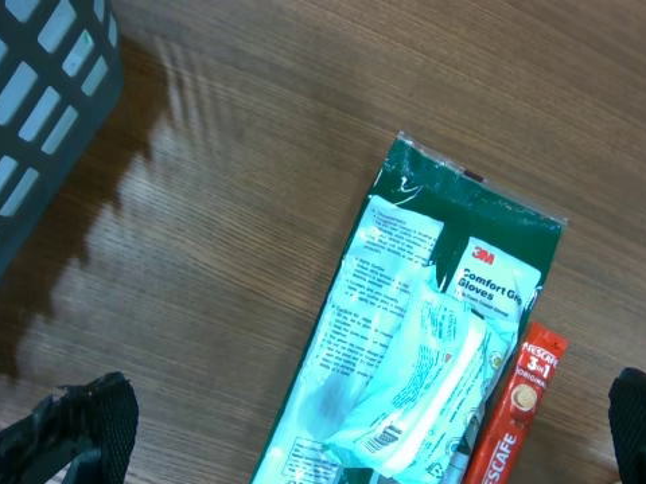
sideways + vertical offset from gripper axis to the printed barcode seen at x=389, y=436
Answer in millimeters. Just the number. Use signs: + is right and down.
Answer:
4, 130
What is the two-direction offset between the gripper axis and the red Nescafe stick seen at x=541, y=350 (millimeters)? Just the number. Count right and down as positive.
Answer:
110, 128
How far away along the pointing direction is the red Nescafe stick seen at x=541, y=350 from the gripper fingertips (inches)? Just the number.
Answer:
6.6
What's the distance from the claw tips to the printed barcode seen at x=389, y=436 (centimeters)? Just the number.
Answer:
16.3
